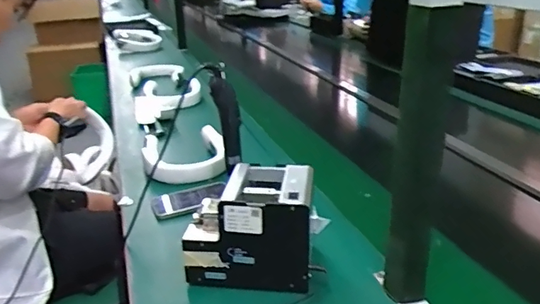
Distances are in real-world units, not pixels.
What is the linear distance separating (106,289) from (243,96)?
2.051 ft

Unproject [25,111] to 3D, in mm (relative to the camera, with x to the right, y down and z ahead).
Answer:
(-596, -99, 1131)

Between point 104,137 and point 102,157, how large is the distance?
0.194ft

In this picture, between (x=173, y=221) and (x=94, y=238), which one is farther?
(x=94, y=238)

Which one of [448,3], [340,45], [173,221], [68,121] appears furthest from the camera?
[340,45]

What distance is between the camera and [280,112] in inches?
54.48

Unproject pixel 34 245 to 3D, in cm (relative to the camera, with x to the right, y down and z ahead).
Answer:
(-48.2, 19.1, 95.0)

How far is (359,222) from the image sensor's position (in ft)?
3.65

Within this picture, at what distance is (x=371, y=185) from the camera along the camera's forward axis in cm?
111.0

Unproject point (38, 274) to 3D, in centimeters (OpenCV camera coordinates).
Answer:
(-47.5, 24.9, 95.1)

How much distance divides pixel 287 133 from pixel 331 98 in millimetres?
933

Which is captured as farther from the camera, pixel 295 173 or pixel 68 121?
pixel 68 121

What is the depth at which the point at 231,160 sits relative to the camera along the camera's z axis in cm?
83.9

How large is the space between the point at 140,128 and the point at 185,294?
2.515ft

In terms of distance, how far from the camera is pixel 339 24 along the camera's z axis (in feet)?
8.88

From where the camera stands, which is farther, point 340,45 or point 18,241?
point 340,45

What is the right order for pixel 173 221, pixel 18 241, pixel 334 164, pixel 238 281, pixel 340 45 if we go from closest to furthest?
pixel 238 281, pixel 173 221, pixel 18 241, pixel 334 164, pixel 340 45

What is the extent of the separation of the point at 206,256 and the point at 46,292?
492 millimetres

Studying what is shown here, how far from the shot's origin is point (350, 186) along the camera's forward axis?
1137 millimetres

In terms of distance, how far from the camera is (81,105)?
1.20 meters

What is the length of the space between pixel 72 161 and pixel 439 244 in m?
1.61

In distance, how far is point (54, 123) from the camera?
3.321 feet

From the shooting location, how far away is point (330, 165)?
1.20 meters
